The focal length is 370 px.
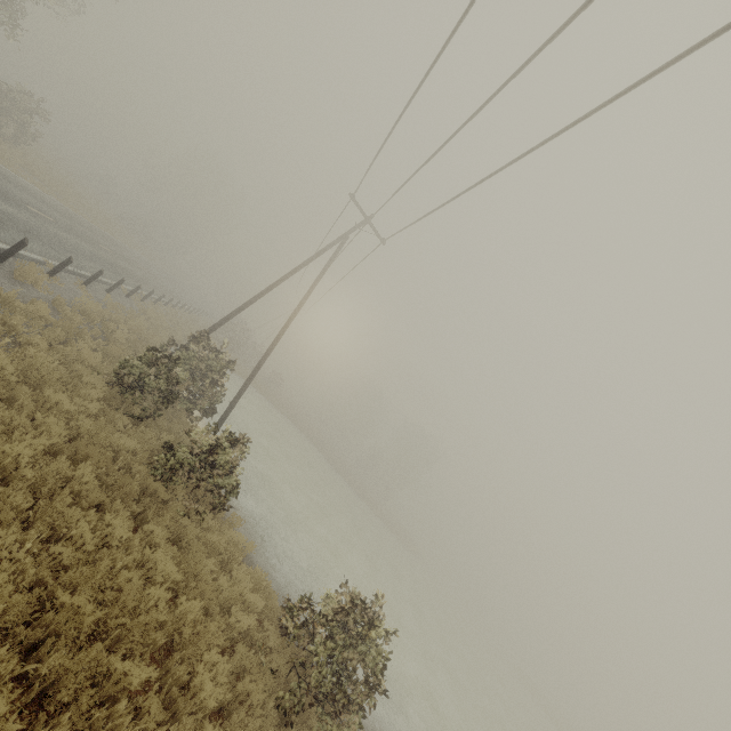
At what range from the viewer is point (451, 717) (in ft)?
53.1

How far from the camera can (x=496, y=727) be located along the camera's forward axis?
21.9 meters

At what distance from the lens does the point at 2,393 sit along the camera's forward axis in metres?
6.90

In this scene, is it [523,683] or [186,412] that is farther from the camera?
[523,683]

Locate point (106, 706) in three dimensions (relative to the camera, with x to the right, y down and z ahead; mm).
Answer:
(-2972, 3917, 4199)

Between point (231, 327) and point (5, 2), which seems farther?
point (231, 327)

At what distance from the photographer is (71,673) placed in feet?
13.9

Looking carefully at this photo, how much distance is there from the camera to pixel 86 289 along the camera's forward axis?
1559 cm

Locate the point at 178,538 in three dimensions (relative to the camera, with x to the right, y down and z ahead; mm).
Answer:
(-4211, 3902, 8242)

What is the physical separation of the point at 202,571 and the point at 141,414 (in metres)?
5.71

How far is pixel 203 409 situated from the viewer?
14164 mm

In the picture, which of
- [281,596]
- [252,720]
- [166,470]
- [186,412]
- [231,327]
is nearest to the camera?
[252,720]

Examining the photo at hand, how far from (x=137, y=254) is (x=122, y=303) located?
22253mm

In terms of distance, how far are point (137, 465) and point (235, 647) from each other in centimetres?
435

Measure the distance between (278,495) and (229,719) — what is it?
41.7ft

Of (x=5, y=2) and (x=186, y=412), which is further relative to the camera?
(x=5, y=2)

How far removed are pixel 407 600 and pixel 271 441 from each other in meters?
15.2

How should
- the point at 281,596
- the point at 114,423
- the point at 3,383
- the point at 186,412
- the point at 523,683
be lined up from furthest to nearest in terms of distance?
1. the point at 523,683
2. the point at 186,412
3. the point at 281,596
4. the point at 114,423
5. the point at 3,383

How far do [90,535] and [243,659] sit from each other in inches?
144
